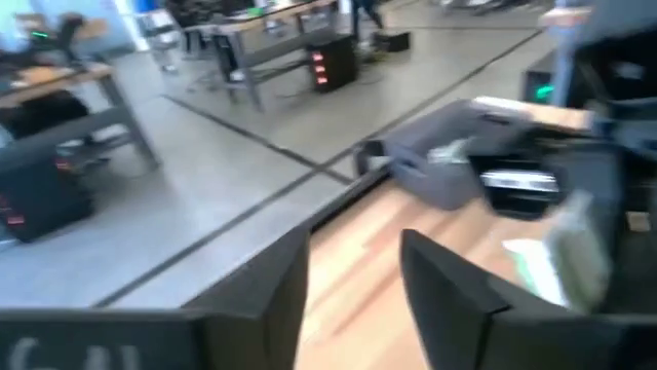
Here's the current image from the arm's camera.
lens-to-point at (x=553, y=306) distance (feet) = 0.2
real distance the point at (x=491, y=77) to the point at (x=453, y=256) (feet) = 11.5
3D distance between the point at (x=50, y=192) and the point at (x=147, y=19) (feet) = 12.5
